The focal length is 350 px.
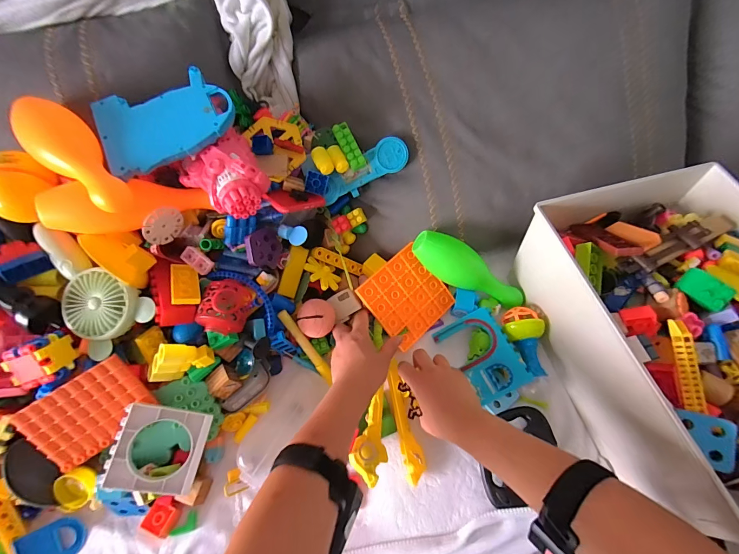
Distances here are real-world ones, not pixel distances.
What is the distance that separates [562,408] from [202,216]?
586 millimetres

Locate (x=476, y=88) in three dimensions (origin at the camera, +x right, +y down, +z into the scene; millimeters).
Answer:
(161, -283, 524)

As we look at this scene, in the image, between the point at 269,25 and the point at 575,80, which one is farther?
the point at 575,80

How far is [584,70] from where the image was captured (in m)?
0.54

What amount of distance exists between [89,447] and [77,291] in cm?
19.0

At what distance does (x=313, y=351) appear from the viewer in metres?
0.53

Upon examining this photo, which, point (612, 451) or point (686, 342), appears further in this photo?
point (612, 451)

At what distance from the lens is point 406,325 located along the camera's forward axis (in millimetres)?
553

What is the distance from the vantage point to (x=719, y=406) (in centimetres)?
38.7

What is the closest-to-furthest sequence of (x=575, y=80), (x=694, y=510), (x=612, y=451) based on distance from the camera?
(x=694, y=510), (x=612, y=451), (x=575, y=80)

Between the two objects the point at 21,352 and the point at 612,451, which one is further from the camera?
the point at 612,451

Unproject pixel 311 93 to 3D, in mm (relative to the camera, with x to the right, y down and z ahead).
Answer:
(-90, -287, 547)

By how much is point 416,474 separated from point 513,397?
182mm

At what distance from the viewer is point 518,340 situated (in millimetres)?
522

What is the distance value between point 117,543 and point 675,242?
811 millimetres

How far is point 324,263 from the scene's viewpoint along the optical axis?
22.15 inches

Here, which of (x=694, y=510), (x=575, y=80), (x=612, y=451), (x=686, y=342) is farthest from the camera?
(x=575, y=80)

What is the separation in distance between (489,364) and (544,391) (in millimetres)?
92

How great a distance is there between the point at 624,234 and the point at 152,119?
61.1cm

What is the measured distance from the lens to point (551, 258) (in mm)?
469

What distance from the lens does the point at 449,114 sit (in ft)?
1.73

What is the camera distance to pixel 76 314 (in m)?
0.43

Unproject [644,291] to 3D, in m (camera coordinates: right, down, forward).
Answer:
(0.350, 0.019, 0.445)
